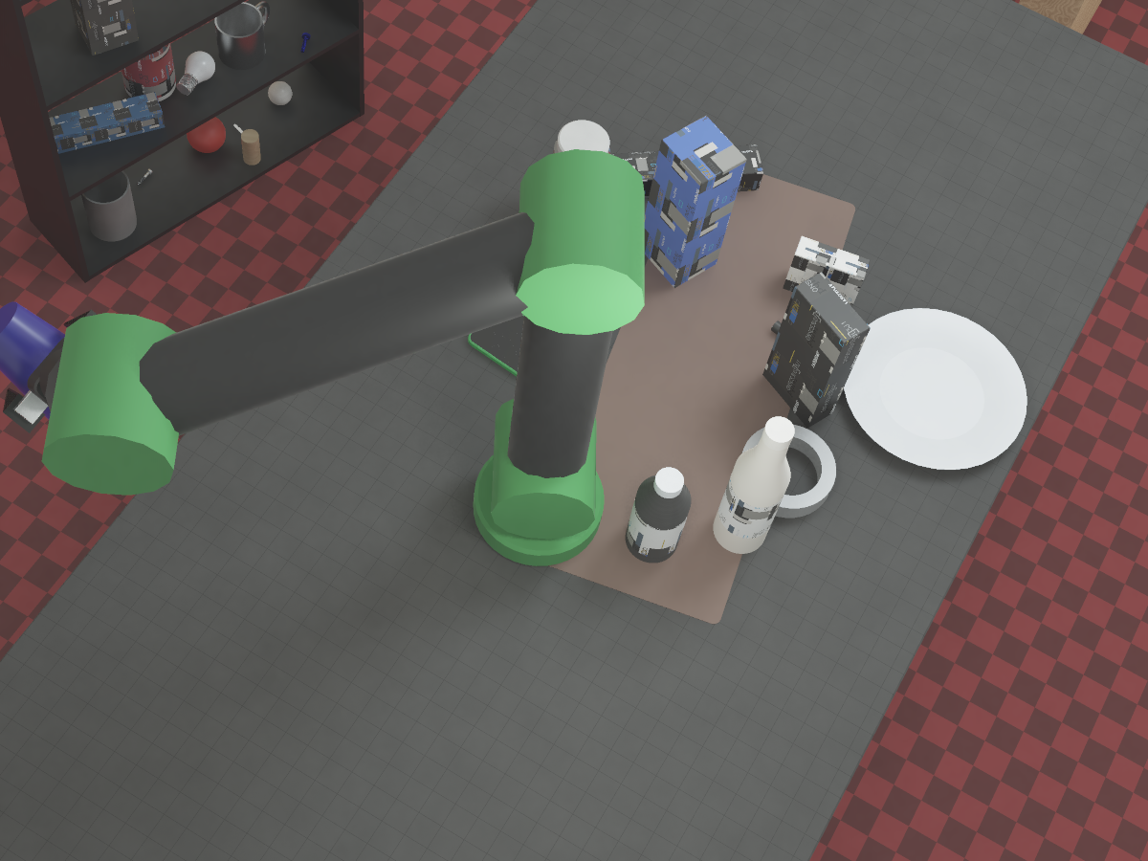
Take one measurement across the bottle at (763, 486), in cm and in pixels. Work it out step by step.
True span ≈ 5.8 cm
Endpoints: (732, 473), (783, 495)
Span in the image = √((783 − 732)² + (495 − 473)²) = 56 px
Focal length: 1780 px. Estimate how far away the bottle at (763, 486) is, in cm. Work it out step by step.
Depth = focal length × true span ÷ span in the image = 1780 × 5.8 ÷ 56 = 184.4 cm
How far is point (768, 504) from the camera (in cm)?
187.9
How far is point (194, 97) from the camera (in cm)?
292.8
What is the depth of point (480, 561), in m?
1.95
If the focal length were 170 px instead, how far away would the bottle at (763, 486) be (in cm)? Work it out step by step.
Depth = focal length × true span ÷ span in the image = 170 × 5.8 ÷ 56 = 17.6 cm
